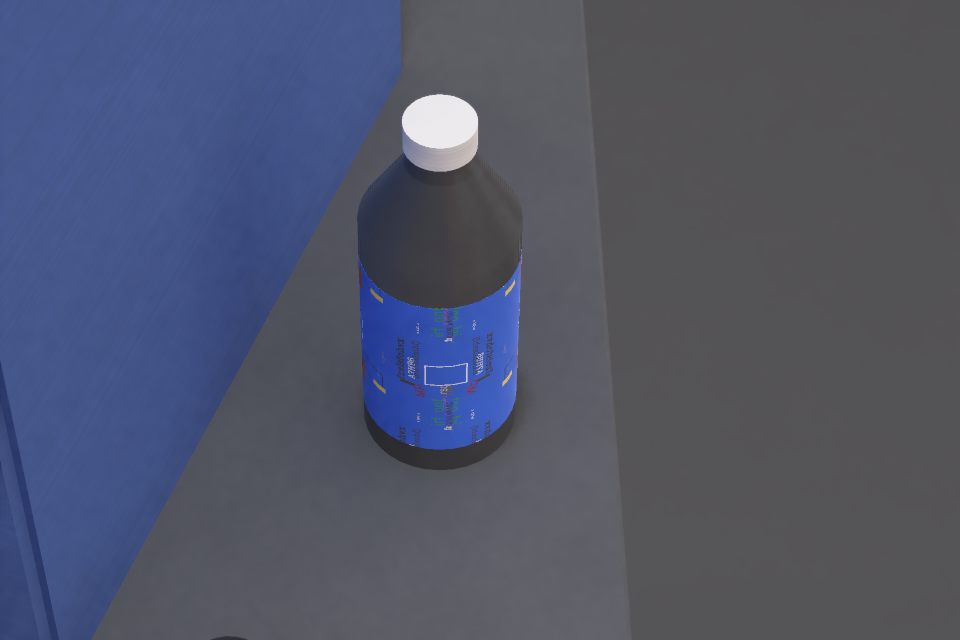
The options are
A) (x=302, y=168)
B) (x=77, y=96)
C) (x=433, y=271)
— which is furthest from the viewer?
(x=302, y=168)

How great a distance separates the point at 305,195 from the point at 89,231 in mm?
255

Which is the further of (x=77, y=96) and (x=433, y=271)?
(x=433, y=271)

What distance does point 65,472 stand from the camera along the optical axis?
952 millimetres

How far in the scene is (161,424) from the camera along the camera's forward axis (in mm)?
1046

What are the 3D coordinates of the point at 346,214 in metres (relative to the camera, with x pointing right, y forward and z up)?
(-0.064, 1.192, 0.051)

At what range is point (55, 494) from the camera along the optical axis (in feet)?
3.112

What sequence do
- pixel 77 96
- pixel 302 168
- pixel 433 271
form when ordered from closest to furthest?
pixel 77 96 < pixel 433 271 < pixel 302 168

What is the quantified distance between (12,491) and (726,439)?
50.01 inches

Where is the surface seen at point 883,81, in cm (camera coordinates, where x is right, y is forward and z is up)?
(39.3, 241.4, 23.2)

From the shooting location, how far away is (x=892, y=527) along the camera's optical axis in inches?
81.39

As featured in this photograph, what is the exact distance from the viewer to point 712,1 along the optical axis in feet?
8.156

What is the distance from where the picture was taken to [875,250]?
2.270 meters

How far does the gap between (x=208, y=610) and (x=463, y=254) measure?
0.190m

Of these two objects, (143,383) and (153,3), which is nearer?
(153,3)

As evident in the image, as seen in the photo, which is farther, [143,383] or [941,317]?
[941,317]

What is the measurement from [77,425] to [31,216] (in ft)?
0.404

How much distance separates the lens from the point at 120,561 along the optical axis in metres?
1.043

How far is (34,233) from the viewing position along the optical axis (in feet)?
2.825

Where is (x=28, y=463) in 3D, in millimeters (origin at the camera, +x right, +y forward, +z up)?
(-166, 913, -53)

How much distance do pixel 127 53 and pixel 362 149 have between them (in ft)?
1.083

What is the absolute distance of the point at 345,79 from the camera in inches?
45.93

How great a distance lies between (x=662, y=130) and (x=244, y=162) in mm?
1342
